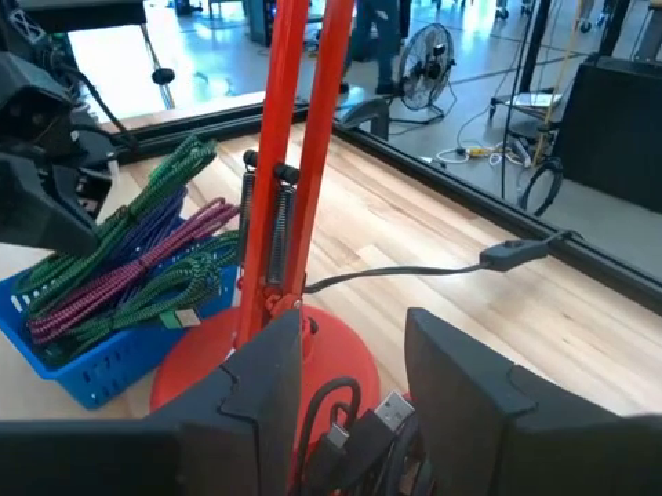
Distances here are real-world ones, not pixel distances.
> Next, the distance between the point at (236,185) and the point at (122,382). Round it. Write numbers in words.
twelve inches
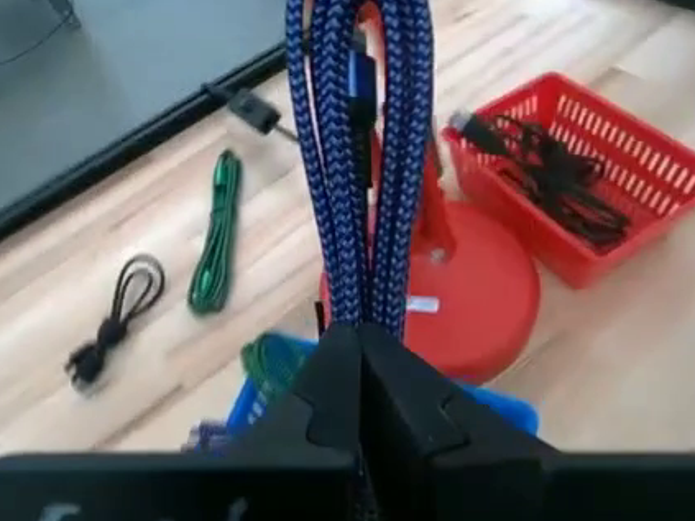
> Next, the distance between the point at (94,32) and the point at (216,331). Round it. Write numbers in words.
ninety-seven inches
